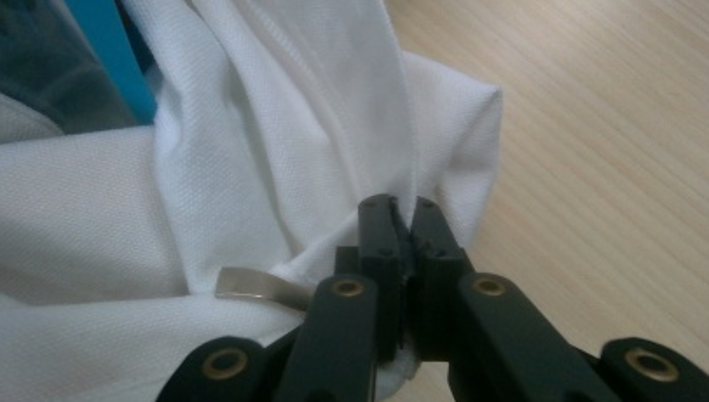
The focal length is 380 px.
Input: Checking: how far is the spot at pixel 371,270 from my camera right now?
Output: 0.077 m
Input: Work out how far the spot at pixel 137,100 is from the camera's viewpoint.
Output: 0.120 m
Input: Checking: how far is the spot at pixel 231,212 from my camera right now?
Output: 0.108 m
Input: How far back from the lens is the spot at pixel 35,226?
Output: 0.094 m
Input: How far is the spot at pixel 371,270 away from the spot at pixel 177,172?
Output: 0.064 m
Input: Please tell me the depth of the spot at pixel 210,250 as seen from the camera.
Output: 0.101 m
